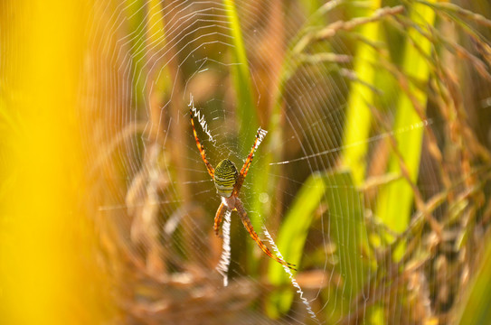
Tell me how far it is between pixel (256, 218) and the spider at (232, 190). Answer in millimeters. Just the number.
21
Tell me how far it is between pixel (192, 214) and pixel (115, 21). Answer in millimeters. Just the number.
83
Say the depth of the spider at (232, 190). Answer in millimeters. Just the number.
255
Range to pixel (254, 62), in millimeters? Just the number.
295
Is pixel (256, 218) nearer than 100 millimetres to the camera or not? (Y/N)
N
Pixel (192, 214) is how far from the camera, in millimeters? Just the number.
316
